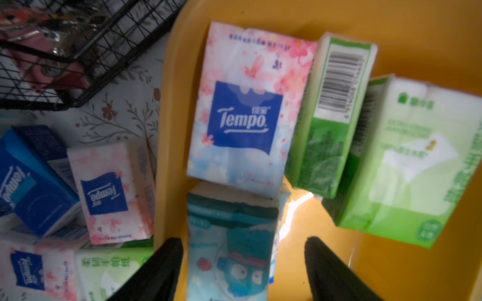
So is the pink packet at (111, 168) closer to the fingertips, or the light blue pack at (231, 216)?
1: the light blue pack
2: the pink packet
1
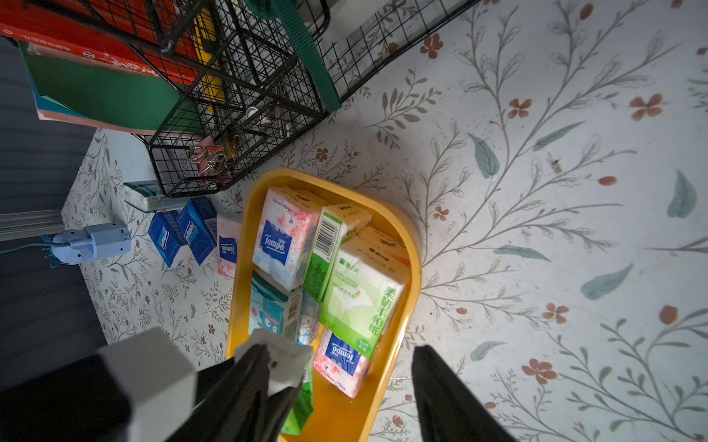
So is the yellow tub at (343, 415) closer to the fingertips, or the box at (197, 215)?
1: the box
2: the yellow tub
2
